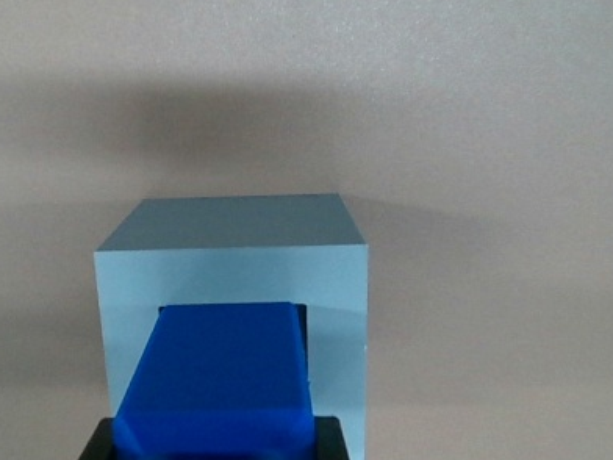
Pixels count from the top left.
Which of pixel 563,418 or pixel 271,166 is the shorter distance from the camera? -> That would be pixel 271,166.
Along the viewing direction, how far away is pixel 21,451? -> Close to 29.7cm.
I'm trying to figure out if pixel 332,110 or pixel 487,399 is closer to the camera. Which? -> Closer: pixel 332,110
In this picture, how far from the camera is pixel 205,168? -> Depth: 26.9cm.
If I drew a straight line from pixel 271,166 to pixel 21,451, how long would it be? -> I get 19.4cm.
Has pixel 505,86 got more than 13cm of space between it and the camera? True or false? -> true
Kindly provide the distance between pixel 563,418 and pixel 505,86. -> About 17.0cm apart.
